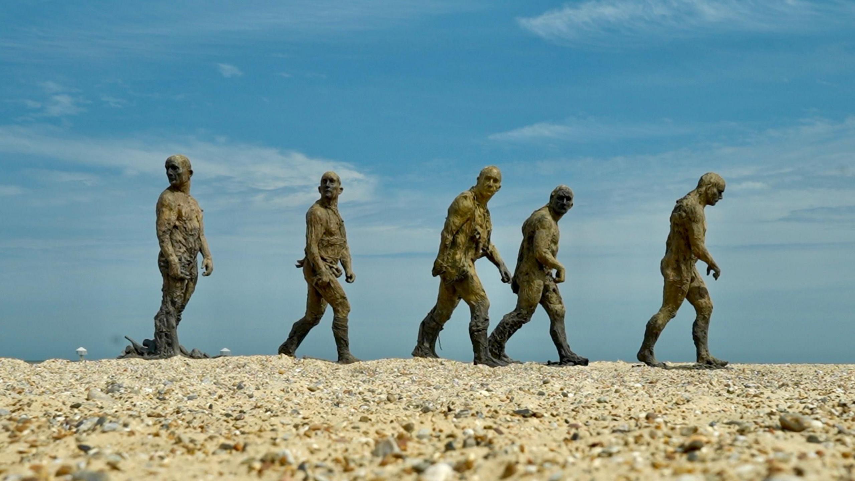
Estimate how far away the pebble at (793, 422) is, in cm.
718.0
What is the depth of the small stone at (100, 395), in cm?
968.8
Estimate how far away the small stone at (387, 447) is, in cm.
659.8
